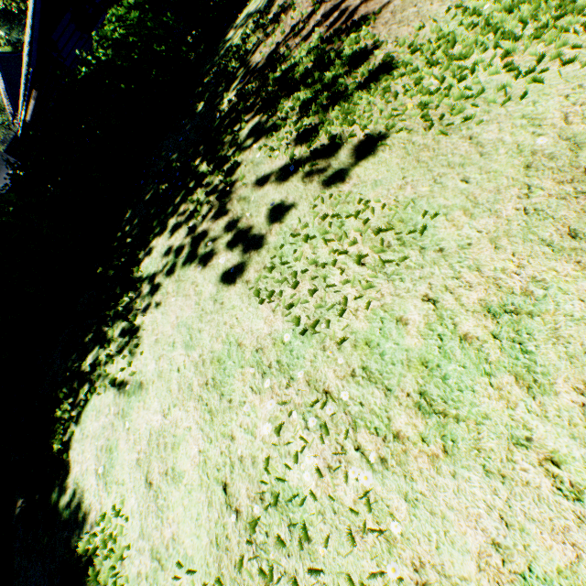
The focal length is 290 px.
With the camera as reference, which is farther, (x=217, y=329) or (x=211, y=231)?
(x=211, y=231)

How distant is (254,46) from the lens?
6.88 m

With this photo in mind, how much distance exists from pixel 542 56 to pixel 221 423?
443 cm

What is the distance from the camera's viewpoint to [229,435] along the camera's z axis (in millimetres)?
2820

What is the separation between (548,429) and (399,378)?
0.82 meters

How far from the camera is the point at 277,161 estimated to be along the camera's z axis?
432 centimetres

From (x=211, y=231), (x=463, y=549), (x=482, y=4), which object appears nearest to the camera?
(x=463, y=549)

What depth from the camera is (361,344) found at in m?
2.44

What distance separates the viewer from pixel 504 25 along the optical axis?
2920 mm

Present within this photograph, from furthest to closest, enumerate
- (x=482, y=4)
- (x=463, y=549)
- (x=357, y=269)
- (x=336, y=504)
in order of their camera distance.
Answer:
(x=482, y=4) → (x=357, y=269) → (x=336, y=504) → (x=463, y=549)

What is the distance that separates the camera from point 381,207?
2.91m

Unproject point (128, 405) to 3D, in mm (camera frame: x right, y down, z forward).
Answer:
(-2327, 1588, 4148)

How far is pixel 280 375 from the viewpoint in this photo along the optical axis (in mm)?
2785

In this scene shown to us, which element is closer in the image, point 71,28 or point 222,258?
point 222,258

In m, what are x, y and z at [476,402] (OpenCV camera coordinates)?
(1.13, 0.67, 1.80)

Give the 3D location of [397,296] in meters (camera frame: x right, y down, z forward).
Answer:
(0.87, 0.03, 2.43)

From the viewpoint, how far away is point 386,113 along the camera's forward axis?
11.4 ft

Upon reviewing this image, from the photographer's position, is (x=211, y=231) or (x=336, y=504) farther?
(x=211, y=231)

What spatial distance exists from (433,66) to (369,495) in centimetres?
424

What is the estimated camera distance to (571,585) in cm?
138

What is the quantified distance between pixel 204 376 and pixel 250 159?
347 centimetres

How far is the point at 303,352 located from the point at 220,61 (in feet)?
29.6

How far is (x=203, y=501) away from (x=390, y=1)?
6784 mm
